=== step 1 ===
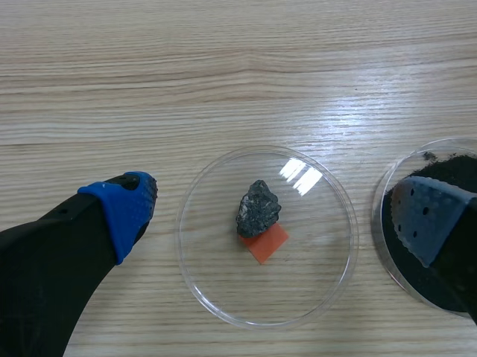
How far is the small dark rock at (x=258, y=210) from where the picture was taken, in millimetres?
147
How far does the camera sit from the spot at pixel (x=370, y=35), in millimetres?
189
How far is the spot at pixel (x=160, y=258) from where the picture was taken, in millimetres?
160
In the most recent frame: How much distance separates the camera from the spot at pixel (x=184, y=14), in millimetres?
193
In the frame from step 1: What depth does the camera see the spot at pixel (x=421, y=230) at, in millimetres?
94
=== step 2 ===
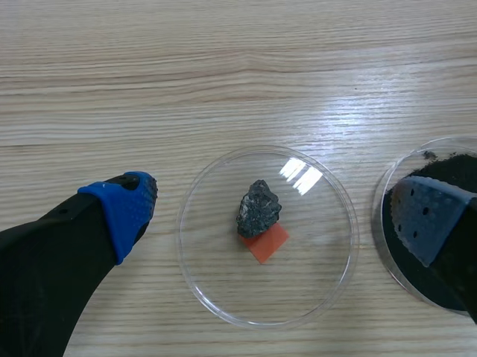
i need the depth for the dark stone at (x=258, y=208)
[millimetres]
148
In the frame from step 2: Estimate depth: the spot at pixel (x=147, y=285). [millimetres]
157
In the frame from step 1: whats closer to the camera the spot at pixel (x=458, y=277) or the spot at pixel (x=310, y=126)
spot at pixel (x=458, y=277)
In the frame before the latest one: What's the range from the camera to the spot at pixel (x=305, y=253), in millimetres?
160
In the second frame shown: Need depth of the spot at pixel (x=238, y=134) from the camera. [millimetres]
175
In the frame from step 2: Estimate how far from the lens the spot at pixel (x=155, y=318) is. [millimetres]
153
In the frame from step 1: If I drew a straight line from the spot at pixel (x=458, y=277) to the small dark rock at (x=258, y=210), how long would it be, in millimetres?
86
